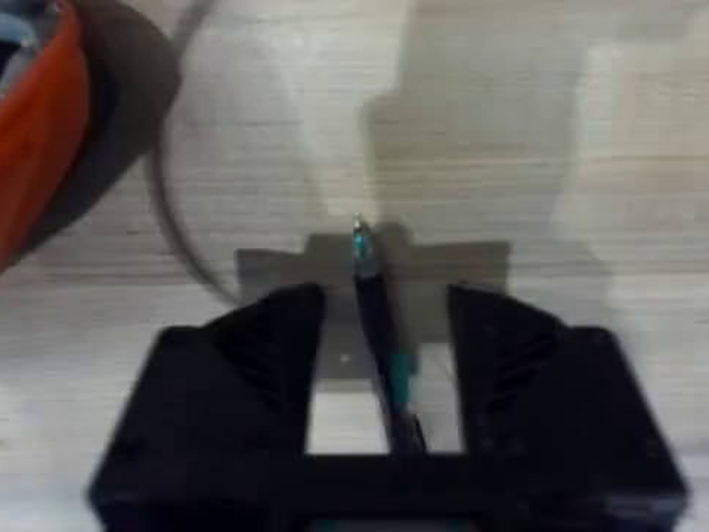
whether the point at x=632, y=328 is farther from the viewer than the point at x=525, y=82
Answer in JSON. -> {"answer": true}
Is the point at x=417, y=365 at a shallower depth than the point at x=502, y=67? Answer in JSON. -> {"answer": false}
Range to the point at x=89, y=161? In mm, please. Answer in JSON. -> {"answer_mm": 192}
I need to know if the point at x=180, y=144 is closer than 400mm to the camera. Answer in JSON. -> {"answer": true}
